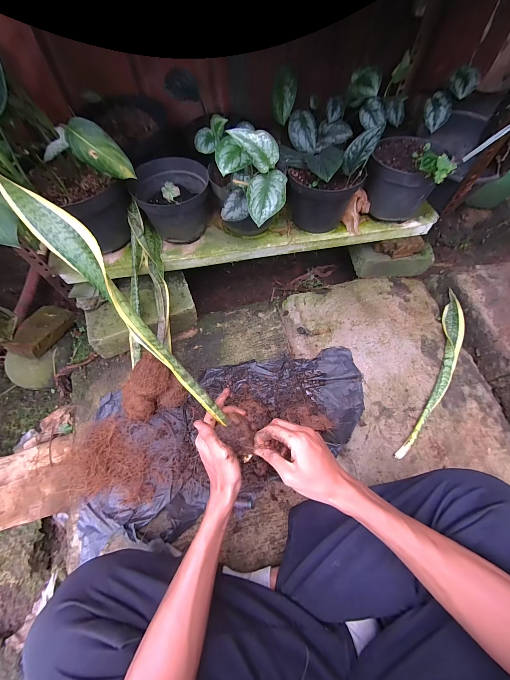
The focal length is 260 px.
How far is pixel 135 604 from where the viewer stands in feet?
1.036

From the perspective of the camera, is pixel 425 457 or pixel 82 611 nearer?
pixel 82 611

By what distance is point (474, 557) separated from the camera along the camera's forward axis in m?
0.275

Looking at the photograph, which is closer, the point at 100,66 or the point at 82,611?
the point at 82,611

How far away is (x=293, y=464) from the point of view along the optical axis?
1.081 ft

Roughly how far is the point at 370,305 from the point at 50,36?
1.047 metres

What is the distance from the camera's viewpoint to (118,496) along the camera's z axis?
53.4cm

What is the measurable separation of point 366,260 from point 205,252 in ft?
1.501

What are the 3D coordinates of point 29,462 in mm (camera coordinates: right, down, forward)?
(-496, 268, 570)

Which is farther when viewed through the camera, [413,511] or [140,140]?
[140,140]

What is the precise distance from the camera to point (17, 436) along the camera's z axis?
673mm

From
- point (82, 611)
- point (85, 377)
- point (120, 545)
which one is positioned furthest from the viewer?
point (85, 377)

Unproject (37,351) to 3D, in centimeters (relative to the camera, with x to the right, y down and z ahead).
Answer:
(-54.9, 3.0, 65.4)

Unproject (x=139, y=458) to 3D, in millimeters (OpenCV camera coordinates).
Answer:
(-238, 245, 536)

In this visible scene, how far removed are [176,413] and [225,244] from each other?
1.397 feet

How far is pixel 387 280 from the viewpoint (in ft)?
2.617

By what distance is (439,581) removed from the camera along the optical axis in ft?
0.883

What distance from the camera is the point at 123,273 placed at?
2.072 feet

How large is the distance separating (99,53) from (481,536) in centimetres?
120.8

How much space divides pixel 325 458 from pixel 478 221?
119.8cm

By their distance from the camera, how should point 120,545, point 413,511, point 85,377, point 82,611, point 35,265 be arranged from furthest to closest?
point 85,377, point 35,265, point 120,545, point 413,511, point 82,611

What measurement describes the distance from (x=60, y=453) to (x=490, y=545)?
2.548ft

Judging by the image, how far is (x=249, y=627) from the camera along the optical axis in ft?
1.129
